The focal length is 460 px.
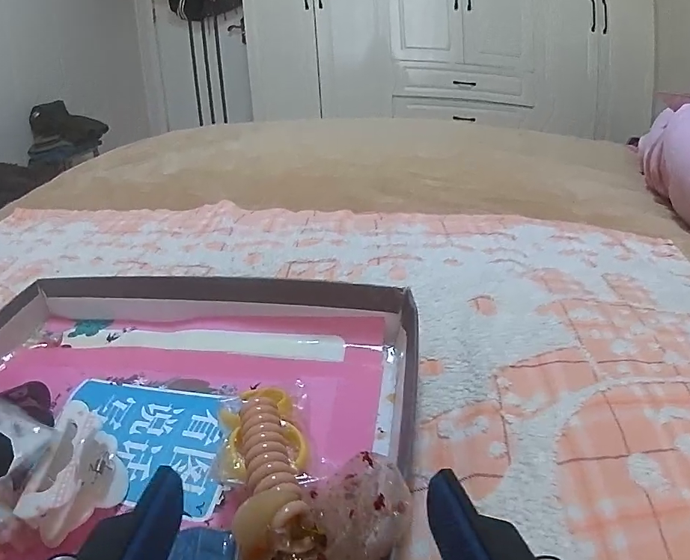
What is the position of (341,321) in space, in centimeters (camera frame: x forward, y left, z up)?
(30.0, 0.2, -2.7)

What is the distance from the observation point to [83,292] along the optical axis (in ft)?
1.069

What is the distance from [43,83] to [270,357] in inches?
103.13

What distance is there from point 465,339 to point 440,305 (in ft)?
0.146

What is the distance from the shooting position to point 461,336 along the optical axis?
0.299 m

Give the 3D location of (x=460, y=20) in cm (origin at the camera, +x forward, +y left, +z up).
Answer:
(220.0, -65.2, 145.8)

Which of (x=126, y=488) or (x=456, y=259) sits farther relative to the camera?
(x=456, y=259)

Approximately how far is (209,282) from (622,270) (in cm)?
39.8

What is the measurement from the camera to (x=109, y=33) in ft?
8.249

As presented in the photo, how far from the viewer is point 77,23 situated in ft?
7.146

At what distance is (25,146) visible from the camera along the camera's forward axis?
75.93 inches

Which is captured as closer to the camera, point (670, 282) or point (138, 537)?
point (138, 537)

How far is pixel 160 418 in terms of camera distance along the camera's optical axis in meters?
0.232

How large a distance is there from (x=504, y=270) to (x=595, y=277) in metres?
0.099

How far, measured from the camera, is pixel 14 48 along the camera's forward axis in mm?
1714

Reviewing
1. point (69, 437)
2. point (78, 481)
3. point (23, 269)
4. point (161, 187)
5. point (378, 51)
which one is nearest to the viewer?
point (78, 481)

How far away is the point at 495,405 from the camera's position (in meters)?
0.238
